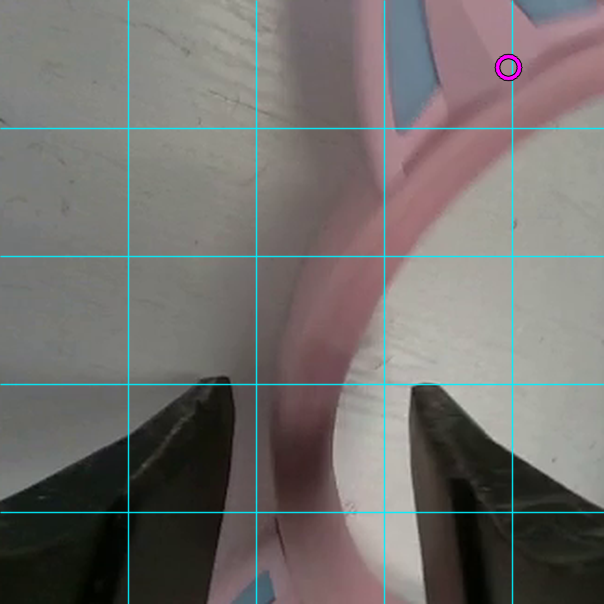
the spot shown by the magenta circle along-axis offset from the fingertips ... 3.2cm
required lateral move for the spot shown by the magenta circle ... Right
